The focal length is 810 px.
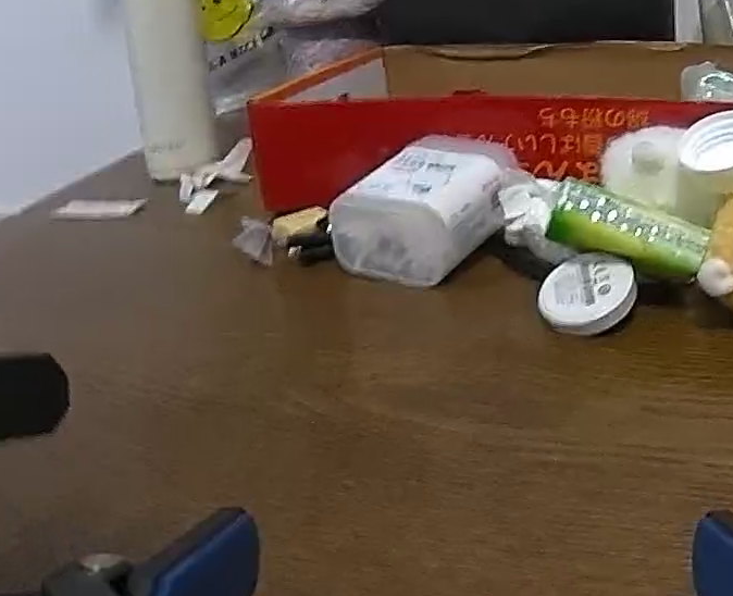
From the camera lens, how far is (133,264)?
469 millimetres

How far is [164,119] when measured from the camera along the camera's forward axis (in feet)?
2.013

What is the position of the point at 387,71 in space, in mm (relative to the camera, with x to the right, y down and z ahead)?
(15, -193, 673)

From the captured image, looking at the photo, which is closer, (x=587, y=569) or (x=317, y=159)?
(x=587, y=569)

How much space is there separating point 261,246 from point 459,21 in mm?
373

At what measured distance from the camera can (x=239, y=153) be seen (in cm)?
61.5

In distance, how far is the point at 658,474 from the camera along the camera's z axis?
23.4 cm

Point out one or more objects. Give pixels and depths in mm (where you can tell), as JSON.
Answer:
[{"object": "round white tin", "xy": [586, 295], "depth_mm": 318}, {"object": "red cardboard box", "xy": [365, 145]}, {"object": "white jar", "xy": [719, 153], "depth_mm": 310}, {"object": "green tube", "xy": [622, 224], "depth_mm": 314}, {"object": "clear plastic container", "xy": [415, 209]}]

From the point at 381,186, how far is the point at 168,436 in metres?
0.162

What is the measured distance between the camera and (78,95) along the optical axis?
42.45 inches

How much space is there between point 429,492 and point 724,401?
0.110m

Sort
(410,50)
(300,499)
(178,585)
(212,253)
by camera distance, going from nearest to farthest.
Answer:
(178,585) → (300,499) → (212,253) → (410,50)

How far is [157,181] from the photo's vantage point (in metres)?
0.638

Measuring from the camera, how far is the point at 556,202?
330mm

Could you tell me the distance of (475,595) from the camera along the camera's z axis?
0.201 metres

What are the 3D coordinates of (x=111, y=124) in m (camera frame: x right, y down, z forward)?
(-0.359, -0.240, 1.075)

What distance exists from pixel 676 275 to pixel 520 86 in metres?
0.359

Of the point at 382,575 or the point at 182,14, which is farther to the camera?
the point at 182,14
